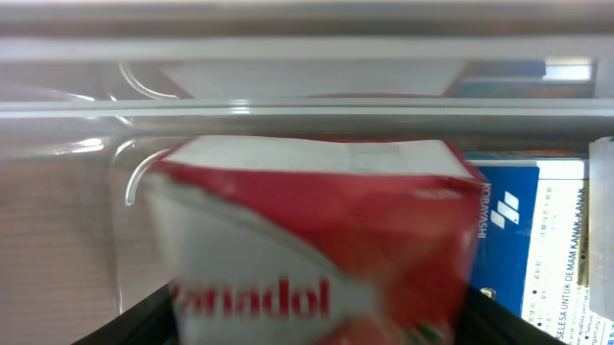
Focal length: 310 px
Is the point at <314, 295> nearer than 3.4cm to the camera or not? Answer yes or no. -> no
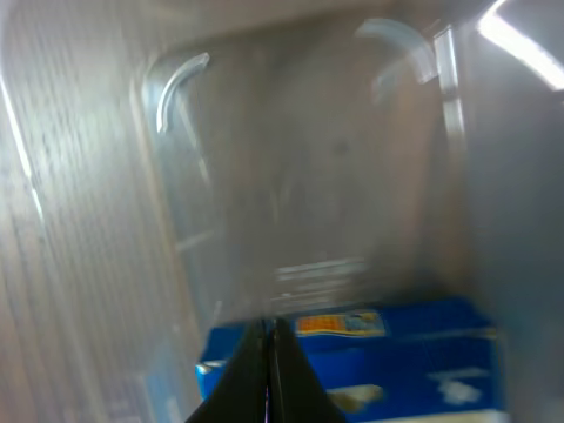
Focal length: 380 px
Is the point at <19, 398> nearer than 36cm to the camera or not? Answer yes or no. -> yes
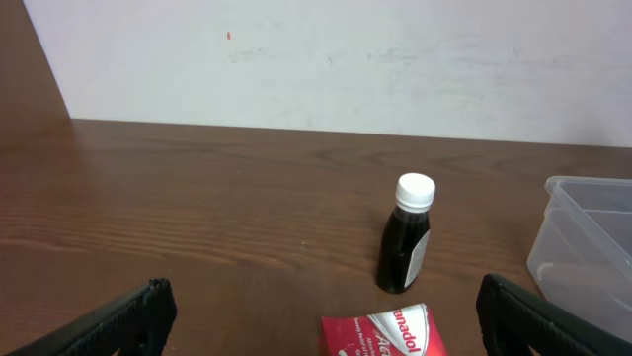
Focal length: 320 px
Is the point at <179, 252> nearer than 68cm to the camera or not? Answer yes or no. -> yes
